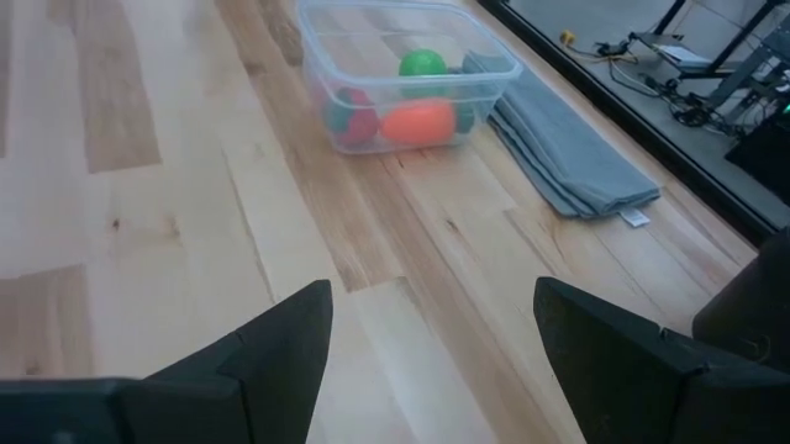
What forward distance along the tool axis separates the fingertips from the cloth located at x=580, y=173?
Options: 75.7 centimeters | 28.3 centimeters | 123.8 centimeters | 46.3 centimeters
28.3 centimeters
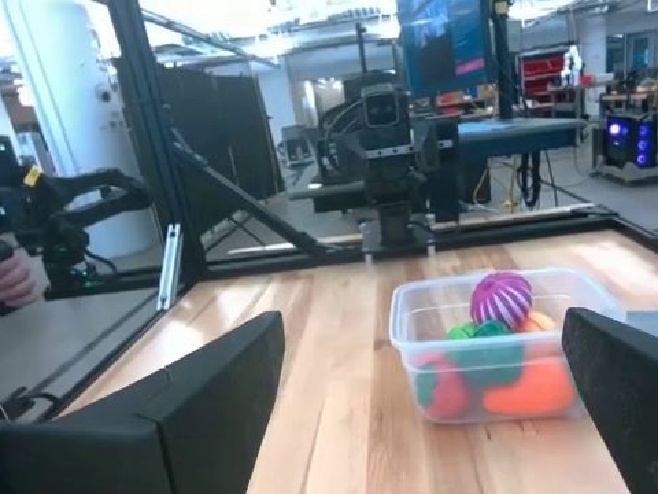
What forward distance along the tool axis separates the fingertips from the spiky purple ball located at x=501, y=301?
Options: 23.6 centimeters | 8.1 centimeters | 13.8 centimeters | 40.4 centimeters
23.6 centimeters
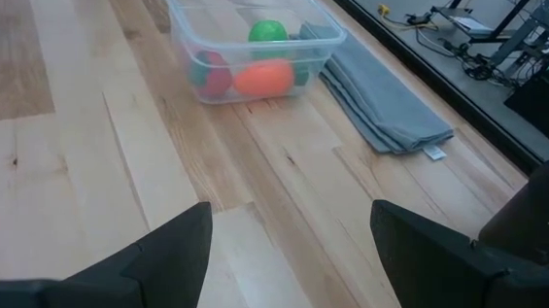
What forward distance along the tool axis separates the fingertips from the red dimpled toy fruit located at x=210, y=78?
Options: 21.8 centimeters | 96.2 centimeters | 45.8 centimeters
21.8 centimeters
